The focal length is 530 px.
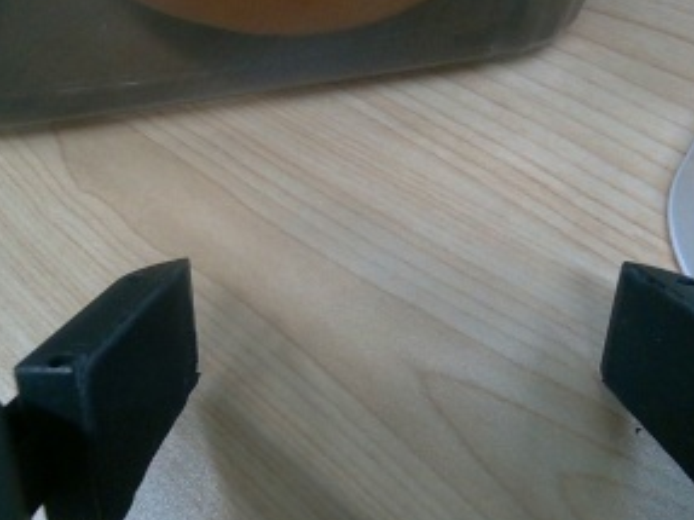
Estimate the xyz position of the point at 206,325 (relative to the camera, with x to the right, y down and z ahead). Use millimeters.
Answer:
(-30, 14, 113)

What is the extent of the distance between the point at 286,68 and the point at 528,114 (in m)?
0.065

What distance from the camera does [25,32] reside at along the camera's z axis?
0.380 ft

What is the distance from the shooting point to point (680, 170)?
124 millimetres

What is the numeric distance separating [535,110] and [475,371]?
0.247 ft

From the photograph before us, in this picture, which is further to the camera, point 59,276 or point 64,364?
point 59,276

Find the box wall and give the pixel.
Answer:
[201,66]

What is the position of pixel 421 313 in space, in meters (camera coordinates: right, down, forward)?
(0.016, 0.011, 0.112)

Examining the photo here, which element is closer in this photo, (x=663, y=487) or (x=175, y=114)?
(x=663, y=487)

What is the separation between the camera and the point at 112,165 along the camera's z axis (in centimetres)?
13.9

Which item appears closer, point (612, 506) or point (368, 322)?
point (612, 506)

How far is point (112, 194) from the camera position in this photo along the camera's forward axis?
0.134m

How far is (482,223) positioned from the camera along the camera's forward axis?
122mm

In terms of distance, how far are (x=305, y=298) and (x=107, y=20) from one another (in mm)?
76

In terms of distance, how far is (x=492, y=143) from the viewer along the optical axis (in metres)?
0.135

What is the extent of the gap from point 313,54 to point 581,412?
10.4 cm

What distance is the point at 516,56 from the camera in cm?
15.1

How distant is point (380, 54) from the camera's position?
13.8 cm
